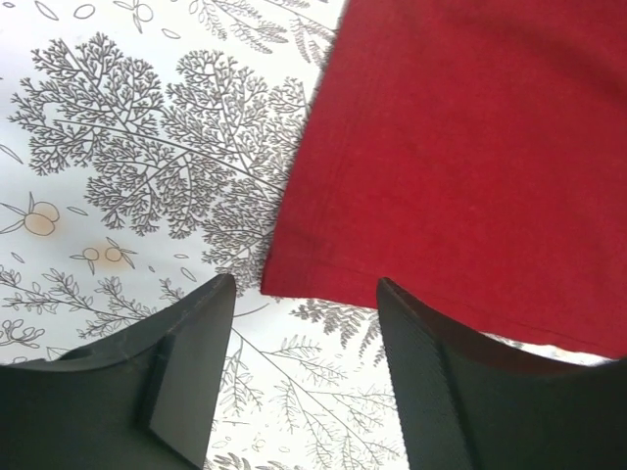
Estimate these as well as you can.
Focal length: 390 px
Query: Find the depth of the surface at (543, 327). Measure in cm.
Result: Around 24.1 centimetres.
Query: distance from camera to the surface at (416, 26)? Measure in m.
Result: Its depth is about 0.160 metres.
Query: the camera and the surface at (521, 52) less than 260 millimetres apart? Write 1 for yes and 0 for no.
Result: 1
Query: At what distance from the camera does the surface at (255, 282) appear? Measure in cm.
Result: Roughly 18.6 centimetres from the viewpoint.
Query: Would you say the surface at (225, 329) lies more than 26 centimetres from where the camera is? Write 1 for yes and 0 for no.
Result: 0
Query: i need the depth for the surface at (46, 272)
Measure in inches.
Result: The surface at (46, 272) sits about 6.4 inches away.
